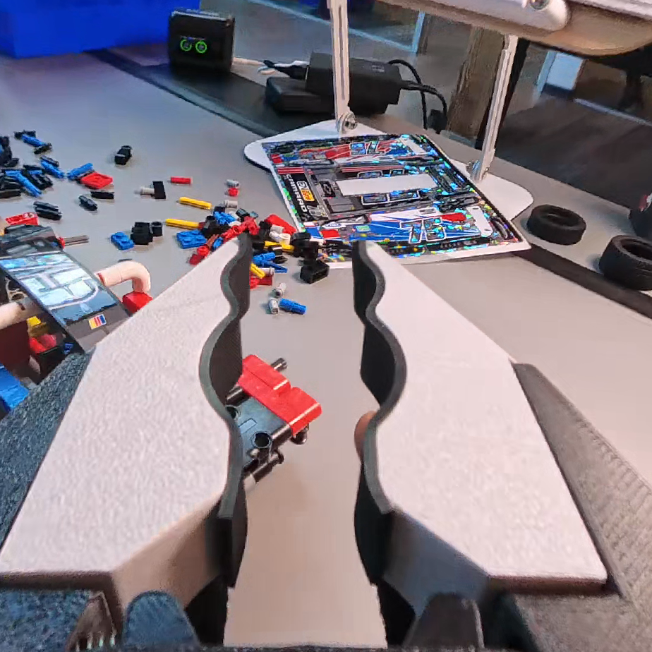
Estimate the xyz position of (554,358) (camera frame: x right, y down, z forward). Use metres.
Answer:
(0.131, 0.016, 0.333)

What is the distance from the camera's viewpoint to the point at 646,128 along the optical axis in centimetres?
329.4

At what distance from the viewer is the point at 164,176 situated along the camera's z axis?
1.442 feet

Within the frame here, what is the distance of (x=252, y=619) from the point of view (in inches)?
7.70

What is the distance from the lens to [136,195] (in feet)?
1.343

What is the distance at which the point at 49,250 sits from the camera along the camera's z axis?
222 millimetres

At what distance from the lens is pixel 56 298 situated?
202 millimetres

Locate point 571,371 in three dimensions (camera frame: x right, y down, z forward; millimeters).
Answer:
(137, 24, 325)

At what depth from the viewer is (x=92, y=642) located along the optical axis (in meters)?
0.061

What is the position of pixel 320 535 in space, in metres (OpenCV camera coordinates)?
(-0.003, 0.079, 0.224)

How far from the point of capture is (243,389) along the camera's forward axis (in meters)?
0.212

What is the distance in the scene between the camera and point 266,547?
0.709ft
